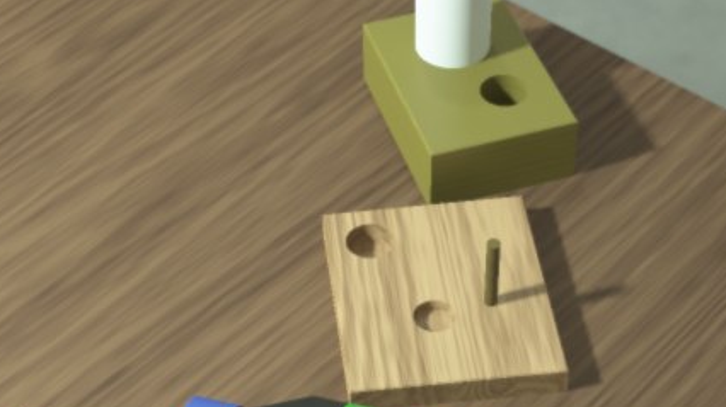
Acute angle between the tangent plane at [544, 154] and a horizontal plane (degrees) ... 90
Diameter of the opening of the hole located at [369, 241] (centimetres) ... 1.5
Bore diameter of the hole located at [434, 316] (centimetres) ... 1.3
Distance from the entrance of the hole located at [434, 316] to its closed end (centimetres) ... 0.4
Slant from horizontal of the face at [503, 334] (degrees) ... 0
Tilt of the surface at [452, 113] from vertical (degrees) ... 90
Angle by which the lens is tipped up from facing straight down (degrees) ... 46
